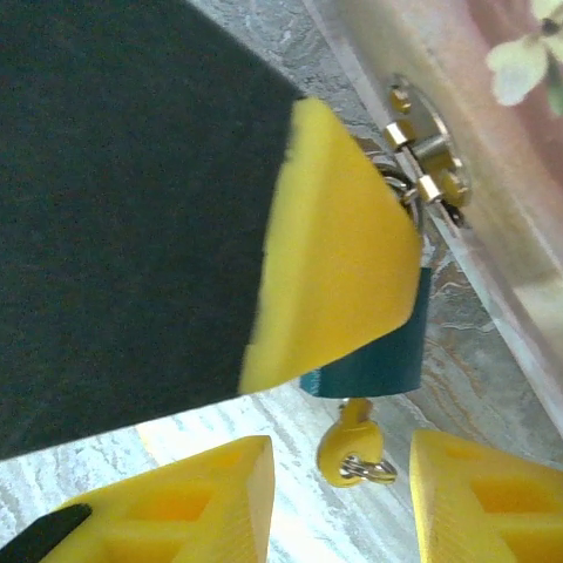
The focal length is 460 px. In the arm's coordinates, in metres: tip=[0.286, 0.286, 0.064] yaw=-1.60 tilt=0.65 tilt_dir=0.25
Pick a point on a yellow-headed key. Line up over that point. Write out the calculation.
Yellow-headed key: at (350, 453)
Going straight down, the gripper lands at: (356, 441)
Error right in the picture: about -0.002 m
Error up in the picture: about -0.003 m
Picture right, in the arm's axes = (cos(yaw), sin(yaw)) = (cos(-1.60), sin(-1.60)) = (-0.029, -1.000)
Picture up, in the arm's axes = (-sin(yaw), cos(yaw)) = (1.000, -0.029)
Move = error right * picture right + error up * picture up = -0.002 * (-0.029, -1.000) + (-0.003) * (1.000, -0.029) = (-0.003, 0.002) m
Target = tip + move = (0.286, 0.286) + (-0.003, 0.002) = (0.283, 0.288) m
Length of the move = sqrt((-0.003)^2 + 0.002^2) = 0.004 m
Lined up before the move (within 0.02 m)? 0.004 < 0.02, so yes
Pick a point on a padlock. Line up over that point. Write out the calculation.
Padlock: at (373, 358)
Going straight down, the gripper lands at: (356, 441)
Error right in the picture: about 0.007 m
Error up in the picture: about 0.019 m
Picture right, in the arm's axes = (cos(yaw), sin(yaw)) = (cos(-1.60), sin(-1.60)) = (-0.029, -1.000)
Picture up, in the arm's axes = (-sin(yaw), cos(yaw)) = (1.000, -0.029)
Move = error right * picture right + error up * picture up = 0.007 * (-0.029, -1.000) + 0.019 * (1.000, -0.029) = (0.019, -0.008) m
Target = tip + move = (0.286, 0.286) + (0.019, -0.008) = (0.305, 0.278) m
Length of the move = sqrt(0.019^2 + (-0.008)^2) = 0.021 m
Lined up before the move (within 0.02 m)? 0.021 >= 0.02, so no
